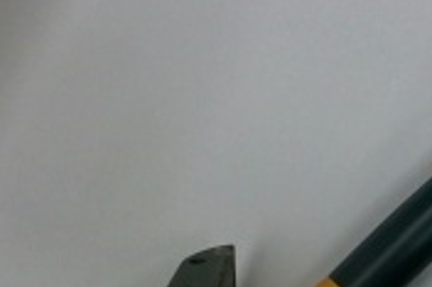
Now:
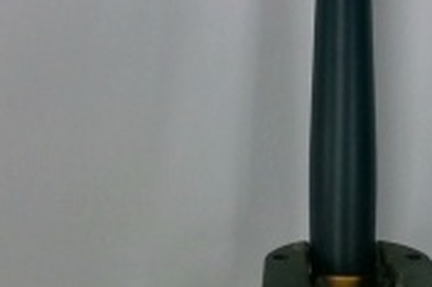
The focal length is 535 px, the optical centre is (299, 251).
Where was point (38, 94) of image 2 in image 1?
[191, 55]
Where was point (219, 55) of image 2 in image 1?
[399, 60]
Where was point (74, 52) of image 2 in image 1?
[244, 22]
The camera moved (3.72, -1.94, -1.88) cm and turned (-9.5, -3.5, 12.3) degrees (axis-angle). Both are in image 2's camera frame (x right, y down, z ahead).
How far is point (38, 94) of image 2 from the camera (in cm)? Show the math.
Same point in image 1: (191, 55)
Lens distortion: small
With the camera's turn undone = (191, 55) rotated by (9.5, 3.5, -12.3) degrees = (166, -22)
Disparity in x = 166 - 38 = 128 px
Pixels from centre = 166 - 299 = -133 px
Depth = (focal length * move right - pixels from centre * move ahead) / disparity = (535 * 3.72 - (-133) * (-1.88)) / 128 = (1990.2 - 250.04) / 128 = 1740.16 / 128 = 13.6 cm
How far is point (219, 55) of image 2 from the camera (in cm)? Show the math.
Same point in image 1: (399, 60)
Lens distortion: small
With the camera's turn undone = (399, 60) rotated by (9.5, 3.5, -12.3) degrees = (385, -73)
Disparity in x = 385 - 219 = 166 px
Pixels from centre = 385 - 299 = 86 px
Depth = (focal length * move right - pixels from centre * move ahead) / disparity = (535 * 3.72 - 86 * (-1.88)) / 166 = (1990.2 - (-161.68)) / 166 = 2151.88 / 166 = 13.0 cm
